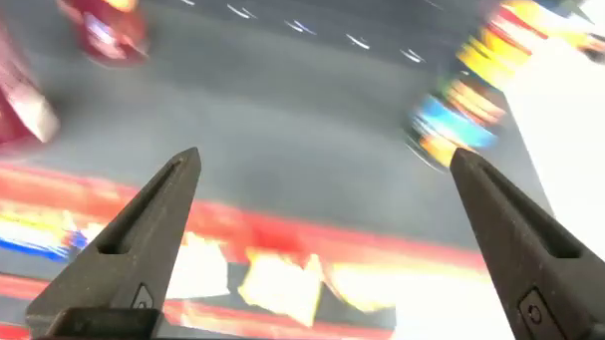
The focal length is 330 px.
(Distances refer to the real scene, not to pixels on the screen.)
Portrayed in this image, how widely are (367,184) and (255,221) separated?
0.12 meters

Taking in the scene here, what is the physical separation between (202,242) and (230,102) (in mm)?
159

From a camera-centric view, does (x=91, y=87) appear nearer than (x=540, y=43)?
No

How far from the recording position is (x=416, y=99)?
44.6cm

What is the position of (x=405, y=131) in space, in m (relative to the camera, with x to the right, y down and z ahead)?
(0.126, -0.047, 0.402)

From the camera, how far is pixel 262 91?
388 millimetres

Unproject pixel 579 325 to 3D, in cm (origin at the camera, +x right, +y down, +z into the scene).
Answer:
(5.4, 3.0, 6.4)

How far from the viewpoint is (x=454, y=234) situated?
326 mm

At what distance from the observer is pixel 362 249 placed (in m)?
0.30

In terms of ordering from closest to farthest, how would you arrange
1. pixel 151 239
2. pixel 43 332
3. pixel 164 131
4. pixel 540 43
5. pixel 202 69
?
pixel 43 332, pixel 151 239, pixel 540 43, pixel 164 131, pixel 202 69

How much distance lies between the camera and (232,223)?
0.931 feet

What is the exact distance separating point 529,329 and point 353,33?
1.497 feet

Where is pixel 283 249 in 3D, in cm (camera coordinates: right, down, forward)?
(-1.7, 7.3, 29.9)

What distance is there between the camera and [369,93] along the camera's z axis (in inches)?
16.96

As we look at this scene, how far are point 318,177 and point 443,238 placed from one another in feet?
0.44

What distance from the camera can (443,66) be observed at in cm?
49.5

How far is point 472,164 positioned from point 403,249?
209 millimetres

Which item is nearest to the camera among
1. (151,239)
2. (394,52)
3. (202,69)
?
(151,239)

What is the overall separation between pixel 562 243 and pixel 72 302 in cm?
11.0

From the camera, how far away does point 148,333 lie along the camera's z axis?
0.201 ft

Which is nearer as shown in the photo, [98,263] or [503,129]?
[98,263]

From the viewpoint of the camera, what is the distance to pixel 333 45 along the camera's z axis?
0.48 metres
